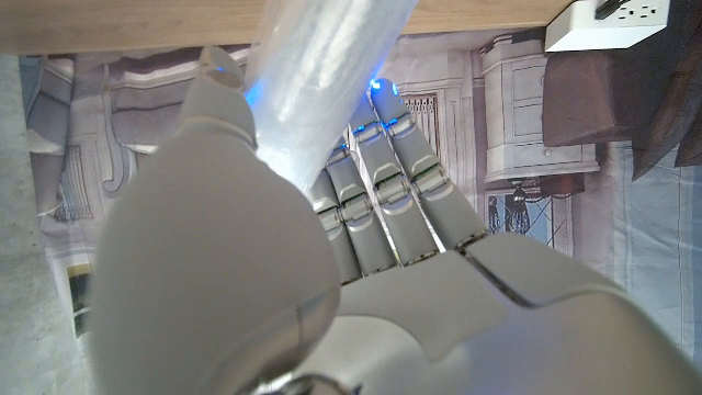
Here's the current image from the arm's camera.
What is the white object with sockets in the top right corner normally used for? It is used to supply electricity to devices that are plugged into it.
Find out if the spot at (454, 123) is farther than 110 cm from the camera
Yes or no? no
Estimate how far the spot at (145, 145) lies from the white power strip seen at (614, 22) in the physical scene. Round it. 101 cm
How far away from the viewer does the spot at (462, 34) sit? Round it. 51 cm
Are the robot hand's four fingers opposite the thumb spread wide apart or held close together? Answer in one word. Together
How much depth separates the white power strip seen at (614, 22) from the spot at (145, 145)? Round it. 23 cm
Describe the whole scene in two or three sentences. A grey robotic hand with jointed fingers reaches across the view, with a shiny, translucent cylindrical object between its thumb and fingers. Behind it is a wrinkled sheet printed with furniture and room details, with a strip of light wood along the top. Small blue glints of light show near the fingertips.
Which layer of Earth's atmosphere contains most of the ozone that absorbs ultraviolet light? The stratosphere contains most of the ozone that absorbs ultraviolet light.
